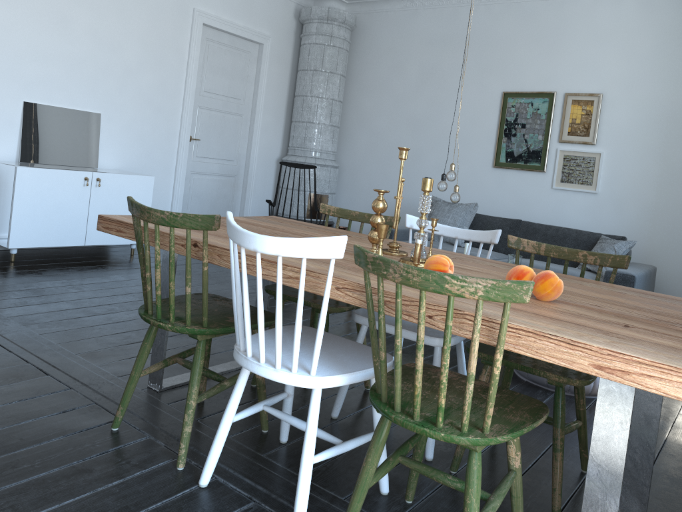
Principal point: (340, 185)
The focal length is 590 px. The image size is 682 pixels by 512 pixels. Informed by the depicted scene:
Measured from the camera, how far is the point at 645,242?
5409 millimetres

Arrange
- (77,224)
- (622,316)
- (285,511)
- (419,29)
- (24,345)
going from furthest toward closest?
(419,29)
(77,224)
(24,345)
(285,511)
(622,316)

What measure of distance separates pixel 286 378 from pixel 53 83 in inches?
172

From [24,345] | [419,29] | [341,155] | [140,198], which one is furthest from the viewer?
[341,155]

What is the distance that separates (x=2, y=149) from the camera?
15.6 ft

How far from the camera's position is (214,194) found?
6693 mm

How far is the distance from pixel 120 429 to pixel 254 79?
17.5 ft

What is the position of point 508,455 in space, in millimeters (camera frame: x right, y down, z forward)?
(461, 739, 1613)

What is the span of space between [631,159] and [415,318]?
15.8 ft

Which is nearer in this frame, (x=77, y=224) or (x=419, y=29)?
(x=77, y=224)

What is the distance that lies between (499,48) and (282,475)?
212 inches

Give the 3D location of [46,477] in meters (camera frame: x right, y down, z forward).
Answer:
(-0.87, 0.86, 1.74)

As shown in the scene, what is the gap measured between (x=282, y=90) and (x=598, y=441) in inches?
248

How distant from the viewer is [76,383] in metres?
2.42

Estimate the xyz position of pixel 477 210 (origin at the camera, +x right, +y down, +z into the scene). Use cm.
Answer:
(149, 26, 639)

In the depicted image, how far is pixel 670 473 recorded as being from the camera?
2.26 metres

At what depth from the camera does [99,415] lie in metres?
2.17

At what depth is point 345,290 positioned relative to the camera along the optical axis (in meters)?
1.59

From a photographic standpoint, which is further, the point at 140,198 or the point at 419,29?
the point at 419,29

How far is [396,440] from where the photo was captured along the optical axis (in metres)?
2.26

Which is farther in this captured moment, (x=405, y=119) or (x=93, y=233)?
(x=405, y=119)

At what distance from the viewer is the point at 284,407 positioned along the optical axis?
6.84ft

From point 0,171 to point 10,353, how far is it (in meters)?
2.32
